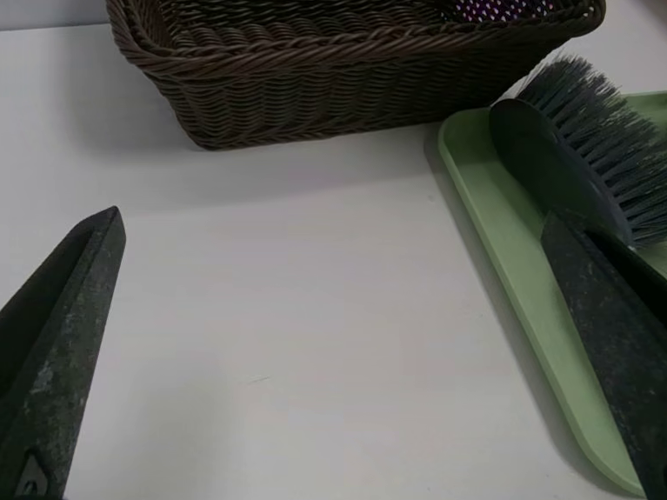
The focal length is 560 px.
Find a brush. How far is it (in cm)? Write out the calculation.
Location: (583, 150)
Edge pixels: (547, 211), (643, 118)
Apparent size = √((643 − 547)² + (211 − 118)²) = 134 px
True size ≈ 8.6 cm
Distance from the camera = focal length × true size / apparent size = 560 × 8.6 / 134 = 35.9 cm
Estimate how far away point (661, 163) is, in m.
0.33
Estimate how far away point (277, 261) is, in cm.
33.6
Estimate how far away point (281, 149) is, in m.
0.39
